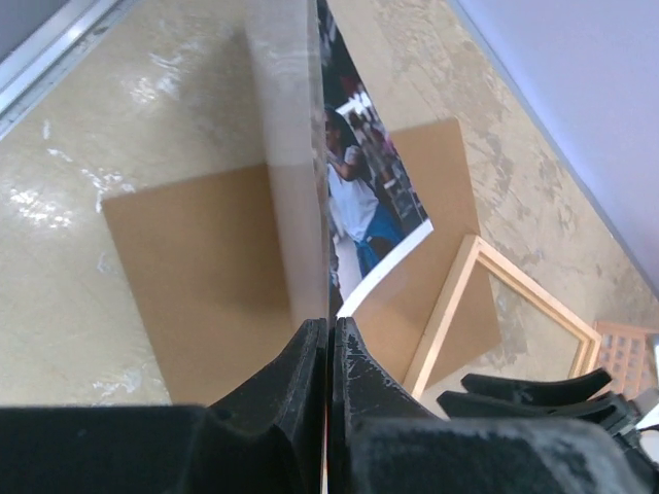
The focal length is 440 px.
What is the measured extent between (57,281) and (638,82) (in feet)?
2.141

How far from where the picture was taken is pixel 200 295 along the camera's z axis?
402mm

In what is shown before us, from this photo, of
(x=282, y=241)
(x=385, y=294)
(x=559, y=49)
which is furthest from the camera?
(x=559, y=49)

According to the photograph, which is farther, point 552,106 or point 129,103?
point 552,106

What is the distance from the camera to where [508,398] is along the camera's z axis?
381mm

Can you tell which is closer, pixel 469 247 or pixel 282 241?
pixel 282 241

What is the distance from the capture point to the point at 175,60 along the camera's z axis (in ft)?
1.280

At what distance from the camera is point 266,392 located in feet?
0.275

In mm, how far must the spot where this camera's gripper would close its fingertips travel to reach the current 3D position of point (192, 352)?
287

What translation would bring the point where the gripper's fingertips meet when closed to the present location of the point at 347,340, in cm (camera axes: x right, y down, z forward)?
(0.4, -0.2, -3.2)

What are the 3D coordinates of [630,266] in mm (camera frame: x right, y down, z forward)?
(536, 34, 751)

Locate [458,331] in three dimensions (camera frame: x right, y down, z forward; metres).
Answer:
(0.165, 0.108, 0.554)

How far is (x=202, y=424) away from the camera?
0.035m

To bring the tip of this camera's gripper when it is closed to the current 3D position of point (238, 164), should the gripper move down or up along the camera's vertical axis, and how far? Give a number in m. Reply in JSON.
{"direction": "up", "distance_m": 0.103}

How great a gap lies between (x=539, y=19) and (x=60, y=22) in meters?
0.504

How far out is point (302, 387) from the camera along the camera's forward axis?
87 mm

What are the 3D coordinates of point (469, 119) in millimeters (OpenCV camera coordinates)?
(178, -162, 555)

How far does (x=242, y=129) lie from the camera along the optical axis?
0.419m

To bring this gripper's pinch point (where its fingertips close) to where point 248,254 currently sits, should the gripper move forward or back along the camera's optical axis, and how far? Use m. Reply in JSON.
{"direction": "forward", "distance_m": 0.273}

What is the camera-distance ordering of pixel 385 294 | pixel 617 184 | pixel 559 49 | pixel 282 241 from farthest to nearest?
pixel 617 184, pixel 559 49, pixel 385 294, pixel 282 241

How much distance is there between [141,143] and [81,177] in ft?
0.176

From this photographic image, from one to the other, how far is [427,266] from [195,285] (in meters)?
0.268

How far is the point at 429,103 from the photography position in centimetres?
52.5

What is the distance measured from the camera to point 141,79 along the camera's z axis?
378 millimetres

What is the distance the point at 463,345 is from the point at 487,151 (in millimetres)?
255

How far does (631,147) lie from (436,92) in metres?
0.308
